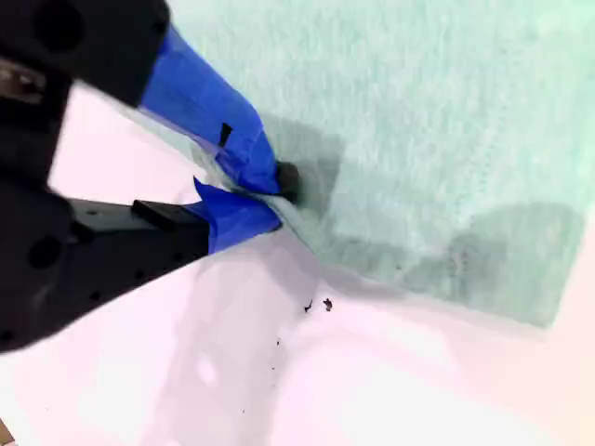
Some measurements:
### Check: the spot at (231, 394) nearer than 0.1 meters to camera?
no

### How far does the camera sit from the spot at (71, 185)?
0.22 meters

### Find the distance between the spot at (489, 395) and the camera.
0.10 meters

### what depth is the spot at (376, 156) at
0.12 meters

### If I drew a straight line from the spot at (515, 320) to the spot at (231, 394), how long would it be?
0.11 meters

### What is the direct line distance between the spot at (376, 156) and the spot at (71, 185)?
0.18 meters

